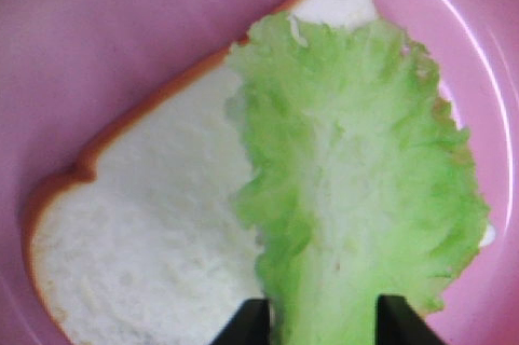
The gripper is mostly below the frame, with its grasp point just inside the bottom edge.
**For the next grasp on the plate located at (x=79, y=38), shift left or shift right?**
left

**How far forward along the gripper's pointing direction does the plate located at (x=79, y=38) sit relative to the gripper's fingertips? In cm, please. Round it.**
5cm

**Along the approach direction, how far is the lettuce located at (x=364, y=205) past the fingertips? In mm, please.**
38mm

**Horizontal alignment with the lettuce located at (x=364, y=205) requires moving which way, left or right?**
right

